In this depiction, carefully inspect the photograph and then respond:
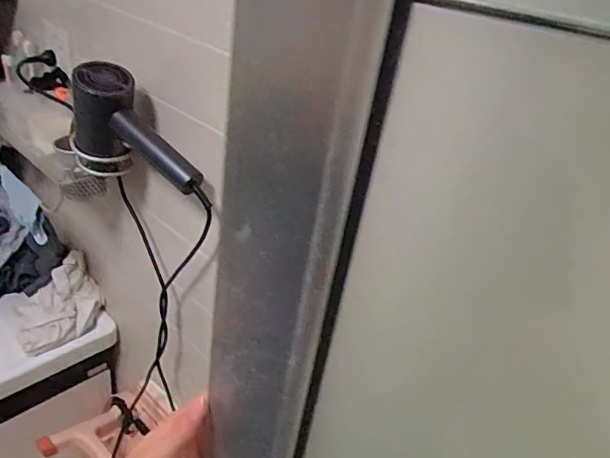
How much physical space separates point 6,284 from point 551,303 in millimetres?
1119

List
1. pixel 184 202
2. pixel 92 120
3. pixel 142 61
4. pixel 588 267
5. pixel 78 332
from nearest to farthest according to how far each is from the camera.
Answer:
pixel 588 267, pixel 92 120, pixel 184 202, pixel 142 61, pixel 78 332

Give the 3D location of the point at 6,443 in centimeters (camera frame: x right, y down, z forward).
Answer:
(-64.5, 46.3, 106.3)

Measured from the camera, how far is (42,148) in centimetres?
83.3

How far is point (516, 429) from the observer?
1.746ft

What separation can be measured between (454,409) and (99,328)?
2.547ft

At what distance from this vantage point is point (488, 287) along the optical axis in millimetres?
514

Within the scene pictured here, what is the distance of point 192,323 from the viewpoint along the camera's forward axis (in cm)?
88.2

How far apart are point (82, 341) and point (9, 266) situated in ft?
0.954

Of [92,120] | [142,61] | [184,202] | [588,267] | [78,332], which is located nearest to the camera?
[588,267]

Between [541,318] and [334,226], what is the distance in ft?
1.170

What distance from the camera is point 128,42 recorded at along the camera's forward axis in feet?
2.729

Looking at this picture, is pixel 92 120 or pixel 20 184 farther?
pixel 20 184

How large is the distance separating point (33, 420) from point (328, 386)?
856mm

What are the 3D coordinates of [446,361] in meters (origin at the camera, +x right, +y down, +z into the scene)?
(0.156, 0.146, 0.541)

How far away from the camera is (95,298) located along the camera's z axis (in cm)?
107.9

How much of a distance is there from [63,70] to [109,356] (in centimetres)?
60.3

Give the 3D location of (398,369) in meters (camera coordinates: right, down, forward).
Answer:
(0.104, 0.156, 0.545)

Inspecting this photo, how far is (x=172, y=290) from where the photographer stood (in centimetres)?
84.4

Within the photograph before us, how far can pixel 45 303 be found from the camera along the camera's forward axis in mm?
1023

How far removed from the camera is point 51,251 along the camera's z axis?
1.123 m

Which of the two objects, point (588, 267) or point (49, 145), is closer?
point (588, 267)

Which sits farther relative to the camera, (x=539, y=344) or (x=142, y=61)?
(x=142, y=61)
